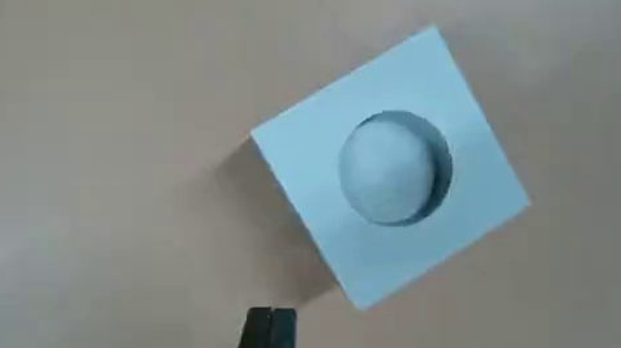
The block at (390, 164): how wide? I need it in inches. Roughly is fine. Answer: 4
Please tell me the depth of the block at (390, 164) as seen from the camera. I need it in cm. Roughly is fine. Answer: 23
